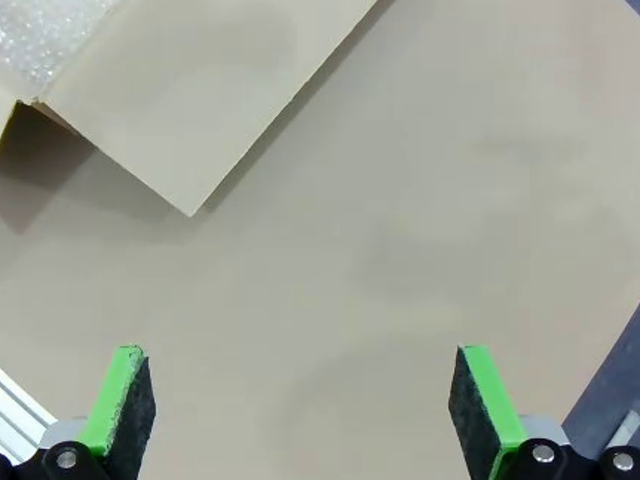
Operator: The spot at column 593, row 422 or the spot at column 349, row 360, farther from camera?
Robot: spot at column 593, row 422
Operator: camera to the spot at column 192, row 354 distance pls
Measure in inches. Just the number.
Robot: 15
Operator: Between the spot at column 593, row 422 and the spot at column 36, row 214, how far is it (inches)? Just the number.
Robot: 60
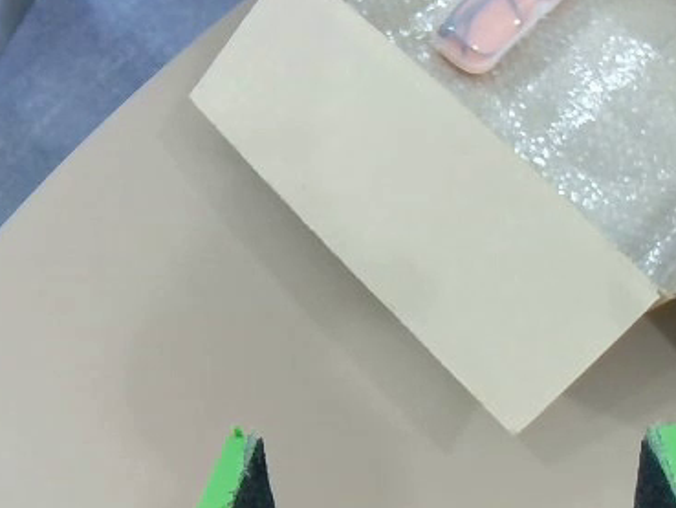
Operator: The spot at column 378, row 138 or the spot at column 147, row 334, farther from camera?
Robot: spot at column 147, row 334
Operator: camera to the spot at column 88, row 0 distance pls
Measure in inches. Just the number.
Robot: 68
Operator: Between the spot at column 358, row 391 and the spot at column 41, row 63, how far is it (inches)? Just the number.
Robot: 64
